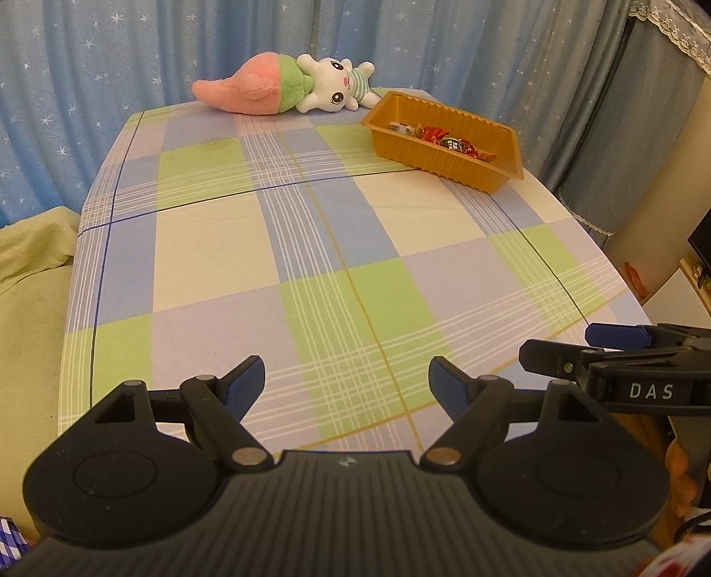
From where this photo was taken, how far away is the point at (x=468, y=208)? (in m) 0.487 metres
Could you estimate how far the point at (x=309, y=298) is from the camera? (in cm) 35.2 centimetres
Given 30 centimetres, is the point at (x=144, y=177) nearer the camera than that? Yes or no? No
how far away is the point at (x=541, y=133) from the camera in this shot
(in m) 1.174 metres
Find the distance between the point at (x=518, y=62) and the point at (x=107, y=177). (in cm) 131.6 centimetres
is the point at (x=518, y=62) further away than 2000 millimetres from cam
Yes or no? No
